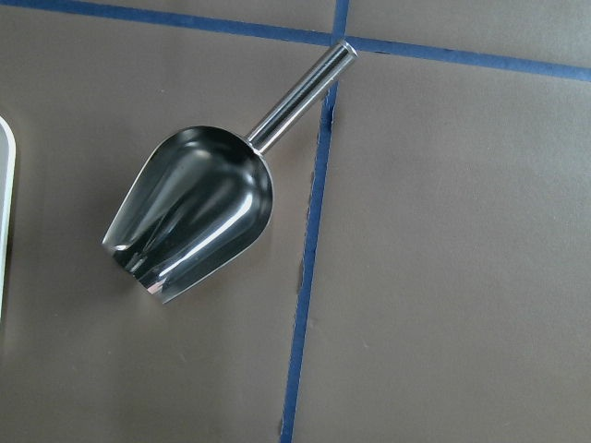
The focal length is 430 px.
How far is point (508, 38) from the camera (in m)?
0.342
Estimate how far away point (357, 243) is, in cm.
35.2
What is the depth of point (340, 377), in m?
0.359
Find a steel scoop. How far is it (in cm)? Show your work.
Location: (198, 203)
Opposite edges: (128, 271), (352, 48)
Size in the image = sqrt((352 - 128)^2 + (271 - 48)^2) = 316 px
Actual size: about 23.5 cm
Depth = focal length * actual size / size in the image = 430 * 23.5 / 316 = 32.0 cm
